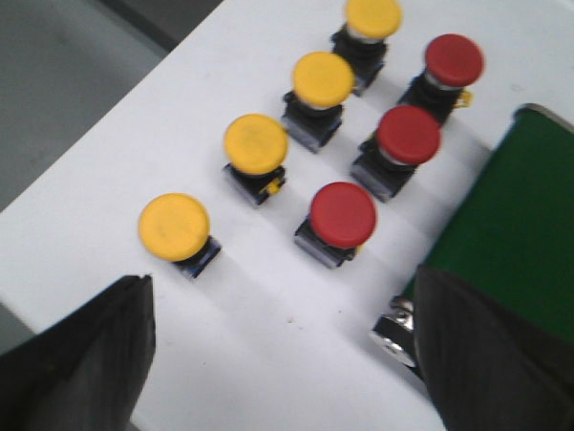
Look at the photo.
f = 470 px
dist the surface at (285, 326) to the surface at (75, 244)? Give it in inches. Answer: 5.9 inches
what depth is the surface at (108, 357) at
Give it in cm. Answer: 8.9 centimetres
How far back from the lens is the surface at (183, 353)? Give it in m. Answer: 0.305 metres
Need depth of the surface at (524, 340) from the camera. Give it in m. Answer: 0.080 metres
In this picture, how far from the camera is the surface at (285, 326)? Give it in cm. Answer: 31.4 centimetres
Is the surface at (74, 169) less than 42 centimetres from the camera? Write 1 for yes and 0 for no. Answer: 1
